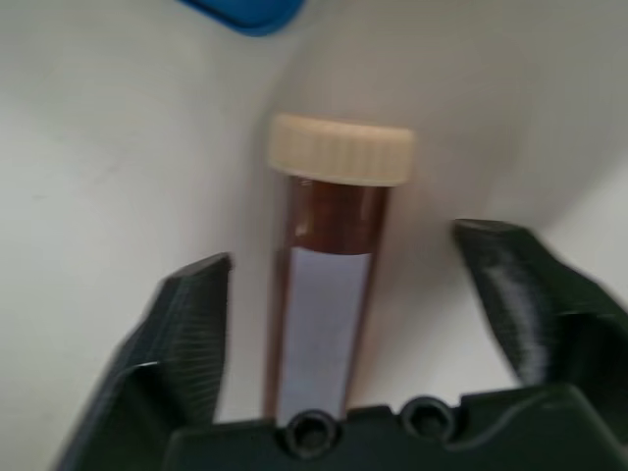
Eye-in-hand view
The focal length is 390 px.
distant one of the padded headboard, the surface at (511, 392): Not in frame.
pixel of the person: No person in this image.
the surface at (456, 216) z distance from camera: 10.1 cm.
